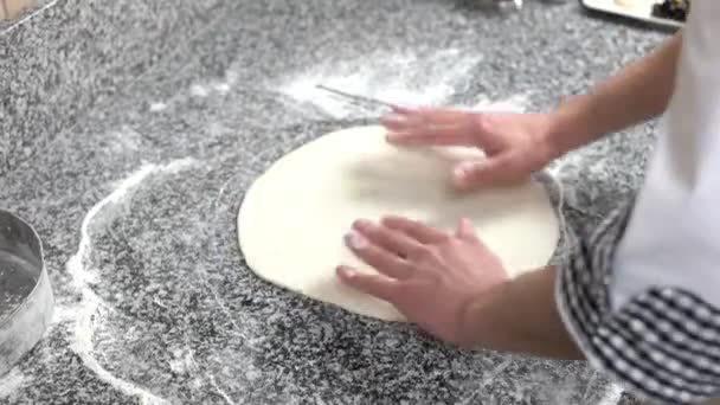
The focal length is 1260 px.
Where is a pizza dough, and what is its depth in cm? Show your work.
Position in the image: (375, 191)
Edges: (238, 217), (551, 207)
Size in pixels = sqrt((551 - 238)^2 + (217 - 207)^2) = 313 px
Actual size ≈ 34.0 cm
Depth = focal length * actual size / size in pixels = 1260 * 34.0 / 313 = 136.9 cm
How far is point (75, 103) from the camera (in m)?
1.471
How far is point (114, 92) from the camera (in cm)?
153.1
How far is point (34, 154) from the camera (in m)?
1.425
